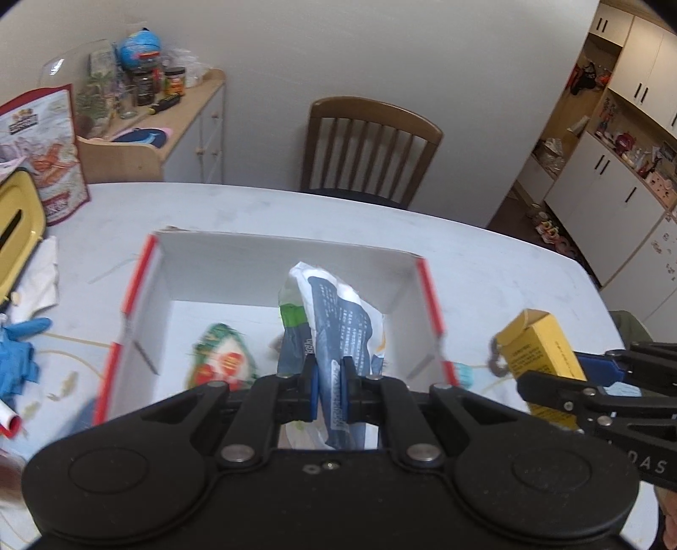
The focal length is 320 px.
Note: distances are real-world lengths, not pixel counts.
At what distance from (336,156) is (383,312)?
814mm

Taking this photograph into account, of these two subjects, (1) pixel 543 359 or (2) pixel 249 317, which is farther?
(2) pixel 249 317

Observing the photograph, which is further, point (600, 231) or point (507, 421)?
point (600, 231)

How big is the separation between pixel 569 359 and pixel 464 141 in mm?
1206

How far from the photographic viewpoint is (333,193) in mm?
1103

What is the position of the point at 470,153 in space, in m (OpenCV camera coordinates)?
(0.570, -0.558, 1.134)

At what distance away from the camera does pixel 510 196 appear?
2511 millimetres

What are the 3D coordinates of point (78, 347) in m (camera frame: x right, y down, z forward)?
(-0.295, 0.069, 0.274)

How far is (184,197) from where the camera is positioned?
460mm

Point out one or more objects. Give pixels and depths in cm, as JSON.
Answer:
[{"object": "bag", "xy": [338, 321], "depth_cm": 15.6}]

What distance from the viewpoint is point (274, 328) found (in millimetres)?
353

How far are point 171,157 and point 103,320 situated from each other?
14.24 inches

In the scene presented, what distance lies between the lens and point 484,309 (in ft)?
1.474

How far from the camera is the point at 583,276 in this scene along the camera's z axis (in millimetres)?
602

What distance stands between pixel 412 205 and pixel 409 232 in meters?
0.903

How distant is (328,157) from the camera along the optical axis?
1.014 meters

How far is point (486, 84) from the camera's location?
2.909 feet

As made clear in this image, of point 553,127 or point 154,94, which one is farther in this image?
point 553,127
